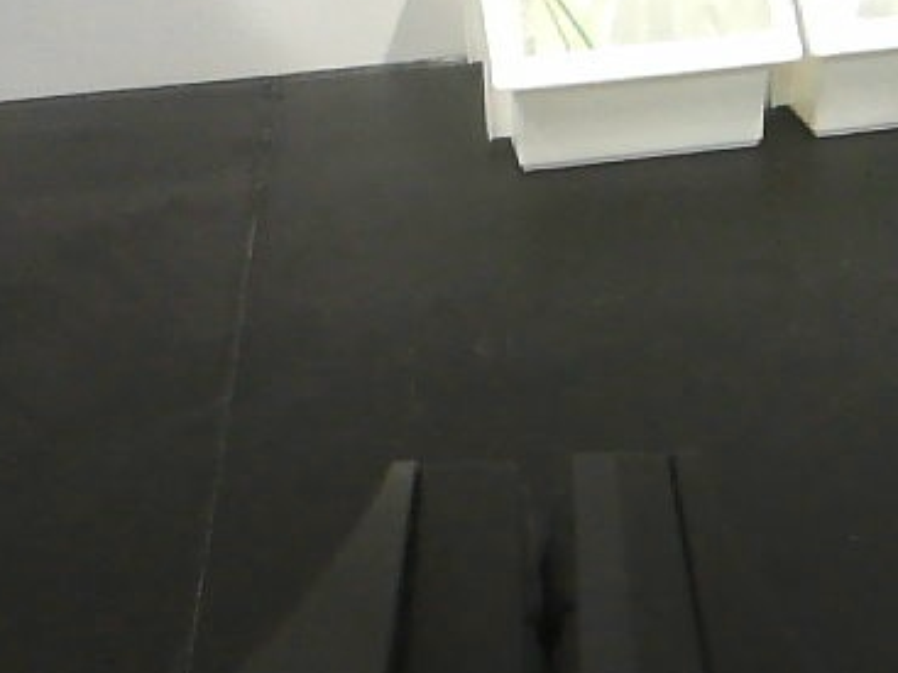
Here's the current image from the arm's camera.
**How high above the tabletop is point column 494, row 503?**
19 cm

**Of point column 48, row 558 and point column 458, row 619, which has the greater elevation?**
point column 458, row 619

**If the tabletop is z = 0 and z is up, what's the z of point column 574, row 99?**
4 cm

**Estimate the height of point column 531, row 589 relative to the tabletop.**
19 cm

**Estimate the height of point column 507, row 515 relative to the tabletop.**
19 cm

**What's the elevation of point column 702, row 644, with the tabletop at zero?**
19 cm

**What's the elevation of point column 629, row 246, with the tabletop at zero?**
0 cm

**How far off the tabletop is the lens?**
26 cm

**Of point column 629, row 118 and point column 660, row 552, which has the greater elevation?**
point column 660, row 552

